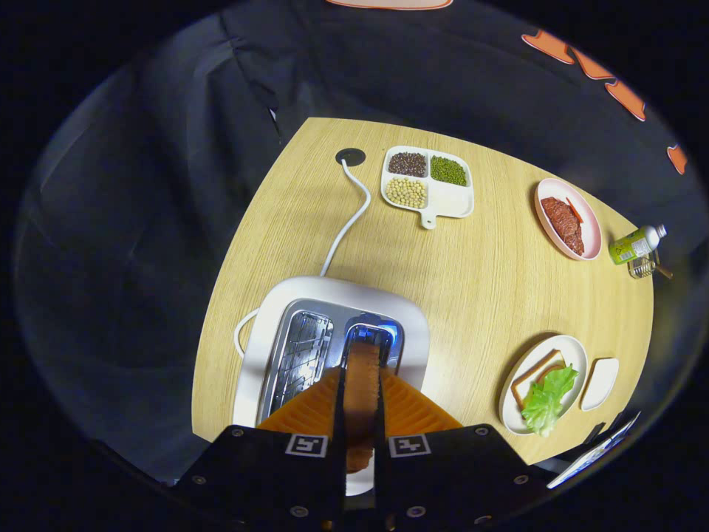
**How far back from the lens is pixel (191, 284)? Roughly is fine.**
about 25 in

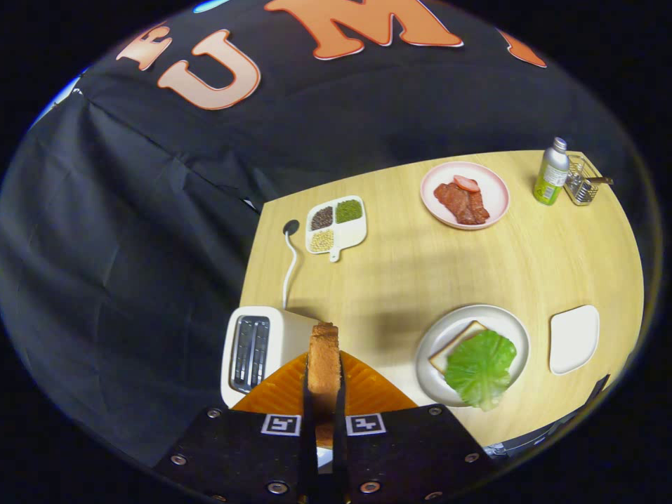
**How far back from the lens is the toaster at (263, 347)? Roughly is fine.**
about 11 in

